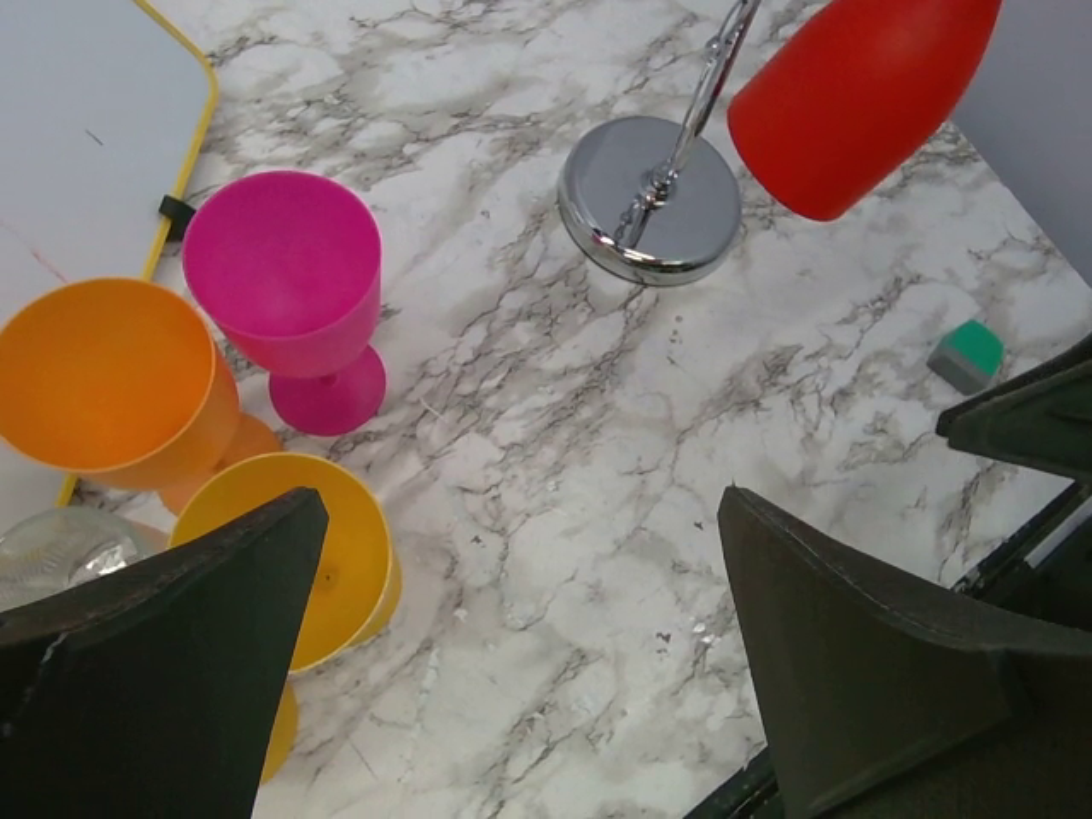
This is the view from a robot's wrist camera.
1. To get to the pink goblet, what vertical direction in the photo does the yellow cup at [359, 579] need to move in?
Up.
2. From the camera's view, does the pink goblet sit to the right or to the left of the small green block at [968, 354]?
Left.
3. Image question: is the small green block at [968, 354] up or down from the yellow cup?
Up.
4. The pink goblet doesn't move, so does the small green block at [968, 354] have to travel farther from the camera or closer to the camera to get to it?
Closer.
